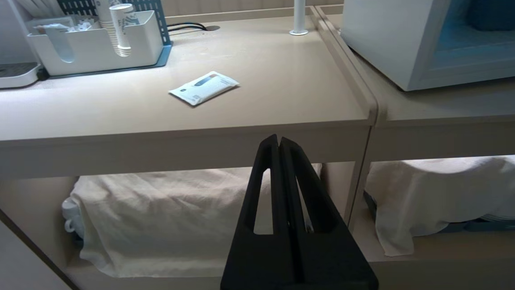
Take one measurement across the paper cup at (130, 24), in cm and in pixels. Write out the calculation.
Actual size ≈ 5.7 cm
Edge pixels: (115, 28), (139, 22)
Apparent size = √((139 - 115)² + (28 - 22)²) = 25 px
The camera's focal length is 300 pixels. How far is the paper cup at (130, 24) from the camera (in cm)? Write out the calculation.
Depth = focal length × actual size / apparent size = 300 × 5.7 / 25 = 68.4 cm
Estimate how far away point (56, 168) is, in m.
0.58
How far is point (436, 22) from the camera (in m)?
0.46
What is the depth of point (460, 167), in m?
0.76
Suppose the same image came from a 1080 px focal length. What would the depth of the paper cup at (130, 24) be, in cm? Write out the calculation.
Depth = focal length × actual size / apparent size = 1080 × 5.7 / 25 = 246.2 cm
